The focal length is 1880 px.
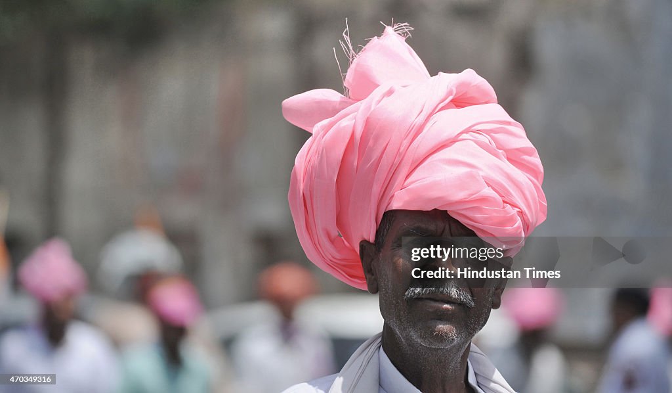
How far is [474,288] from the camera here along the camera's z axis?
4.89m

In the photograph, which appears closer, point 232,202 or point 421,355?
point 421,355

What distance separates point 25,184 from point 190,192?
289 cm

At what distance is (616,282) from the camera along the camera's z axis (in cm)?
963

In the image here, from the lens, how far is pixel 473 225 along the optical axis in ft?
16.0

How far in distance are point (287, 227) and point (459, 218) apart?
67.4ft

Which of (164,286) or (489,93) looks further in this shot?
(164,286)

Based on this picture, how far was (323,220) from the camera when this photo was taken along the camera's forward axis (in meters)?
5.22

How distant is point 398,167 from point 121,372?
8.70 metres

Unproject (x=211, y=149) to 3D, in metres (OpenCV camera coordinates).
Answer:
(-1.73, -0.65, 26.17)

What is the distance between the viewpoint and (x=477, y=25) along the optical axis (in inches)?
954

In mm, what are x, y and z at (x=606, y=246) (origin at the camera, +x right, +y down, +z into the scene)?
(821, 150, 5696)

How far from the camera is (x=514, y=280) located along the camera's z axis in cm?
536

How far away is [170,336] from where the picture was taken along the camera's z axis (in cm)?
1366

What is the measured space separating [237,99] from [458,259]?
841 inches

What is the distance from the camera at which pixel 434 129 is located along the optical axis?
195 inches

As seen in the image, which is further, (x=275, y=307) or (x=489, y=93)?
(x=275, y=307)

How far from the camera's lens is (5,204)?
26136 millimetres

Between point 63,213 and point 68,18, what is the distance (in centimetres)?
288

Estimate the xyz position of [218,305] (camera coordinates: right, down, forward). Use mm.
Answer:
(-1577, 1463, 25141)

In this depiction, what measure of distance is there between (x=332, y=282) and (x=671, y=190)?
4.77 metres

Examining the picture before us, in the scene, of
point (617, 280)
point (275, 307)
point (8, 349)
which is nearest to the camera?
point (617, 280)

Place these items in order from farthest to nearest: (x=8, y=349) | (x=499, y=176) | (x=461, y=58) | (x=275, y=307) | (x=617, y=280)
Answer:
(x=461, y=58), (x=275, y=307), (x=8, y=349), (x=617, y=280), (x=499, y=176)
